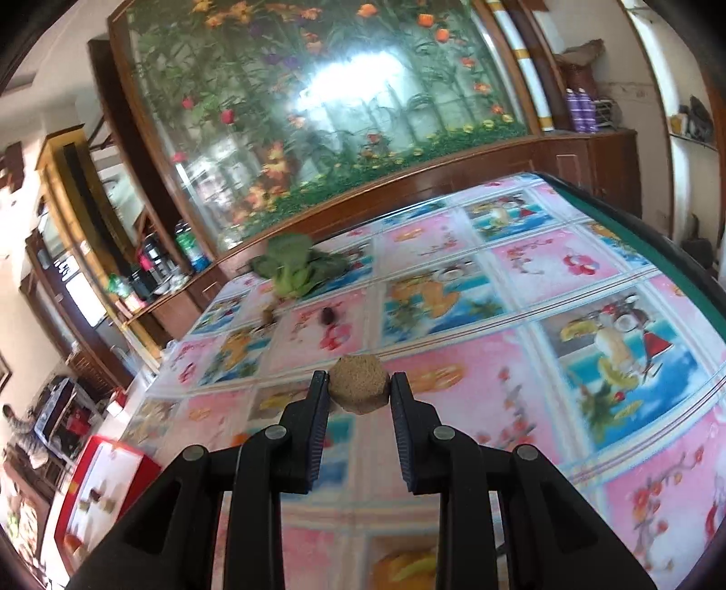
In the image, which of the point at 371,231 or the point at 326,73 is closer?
the point at 371,231

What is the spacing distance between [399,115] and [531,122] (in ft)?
1.98

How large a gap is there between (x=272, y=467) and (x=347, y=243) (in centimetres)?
46.7

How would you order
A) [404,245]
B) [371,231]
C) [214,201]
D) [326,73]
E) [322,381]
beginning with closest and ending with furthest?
[322,381] → [404,245] → [371,231] → [326,73] → [214,201]

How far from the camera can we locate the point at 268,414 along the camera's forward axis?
24.6cm

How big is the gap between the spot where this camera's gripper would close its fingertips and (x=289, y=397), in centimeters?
15.0

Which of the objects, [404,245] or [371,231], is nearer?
[404,245]

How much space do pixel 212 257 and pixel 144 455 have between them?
4.366 feet

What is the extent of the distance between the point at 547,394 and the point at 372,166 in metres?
1.18

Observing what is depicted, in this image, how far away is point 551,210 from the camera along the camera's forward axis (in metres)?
0.33

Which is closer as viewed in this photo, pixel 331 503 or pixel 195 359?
pixel 331 503

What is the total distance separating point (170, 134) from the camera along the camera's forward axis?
101.3 cm

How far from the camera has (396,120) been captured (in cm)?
101.0

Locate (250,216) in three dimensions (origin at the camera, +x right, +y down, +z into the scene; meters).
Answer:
(-0.541, -0.448, 1.257)

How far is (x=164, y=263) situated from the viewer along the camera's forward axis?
57.60 inches

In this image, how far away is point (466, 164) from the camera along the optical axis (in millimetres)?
998

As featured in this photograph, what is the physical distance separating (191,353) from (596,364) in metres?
0.56

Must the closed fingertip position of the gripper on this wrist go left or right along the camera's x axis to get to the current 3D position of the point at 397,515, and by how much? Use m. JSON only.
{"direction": "right", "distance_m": 0.021}

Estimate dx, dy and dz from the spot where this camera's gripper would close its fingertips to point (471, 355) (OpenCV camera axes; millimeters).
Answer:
(87, 2, 76)

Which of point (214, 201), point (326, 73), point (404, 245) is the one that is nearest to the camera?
point (404, 245)

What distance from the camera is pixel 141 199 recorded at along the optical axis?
113.2 cm

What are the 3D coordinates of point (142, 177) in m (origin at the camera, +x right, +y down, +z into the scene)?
(-1.233, -0.734, 1.097)

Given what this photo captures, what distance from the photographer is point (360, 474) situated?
16.3cm

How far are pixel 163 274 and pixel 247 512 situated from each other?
1885 mm

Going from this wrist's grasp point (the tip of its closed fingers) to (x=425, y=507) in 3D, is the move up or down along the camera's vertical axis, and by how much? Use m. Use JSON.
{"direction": "down", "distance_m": 0.079}

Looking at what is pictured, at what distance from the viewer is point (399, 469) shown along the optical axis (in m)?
0.16

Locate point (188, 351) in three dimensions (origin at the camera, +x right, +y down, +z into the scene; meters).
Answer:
(-0.317, 0.083, 0.444)
